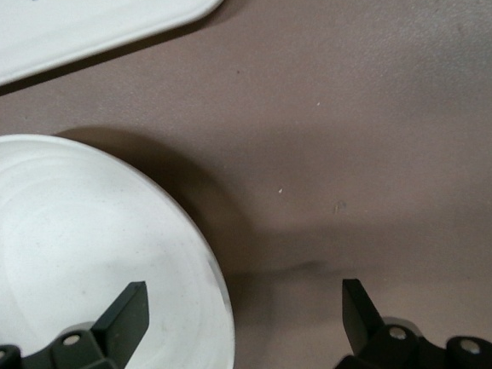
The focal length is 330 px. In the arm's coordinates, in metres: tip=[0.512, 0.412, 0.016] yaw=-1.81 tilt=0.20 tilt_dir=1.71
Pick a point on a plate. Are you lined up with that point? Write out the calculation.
Plate: at (83, 227)
Where the gripper would land: (254, 265)
Offset right in the picture ≈ -0.100 m
Offset up in the picture ≈ 0.019 m
Picture right, in the arm's axes = (cos(yaw), sin(yaw)) = (cos(-1.81), sin(-1.81)) = (-0.237, -0.972)
Picture up, in the arm's axes = (-sin(yaw), cos(yaw)) = (0.972, -0.237)
Move = offset right × picture right + offset up × picture up = -0.100 × (-0.237, -0.972) + 0.019 × (0.972, -0.237) = (0.042, 0.093) m
Goal = tip + move = (0.512, 0.412) + (0.042, 0.093) = (0.554, 0.505) m
Distance to move = √(0.042² + 0.093²) = 0.102 m
Lined up (within 0.02 m)? 0.102 ≥ 0.02, so no
